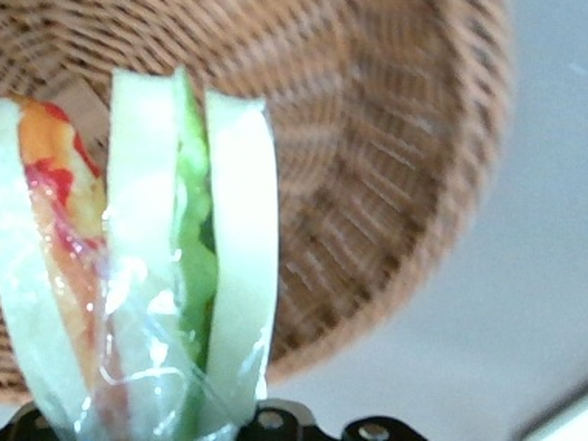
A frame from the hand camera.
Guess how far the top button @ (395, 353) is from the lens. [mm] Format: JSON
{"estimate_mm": null}
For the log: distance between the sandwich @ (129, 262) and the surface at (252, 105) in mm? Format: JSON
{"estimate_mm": 39}
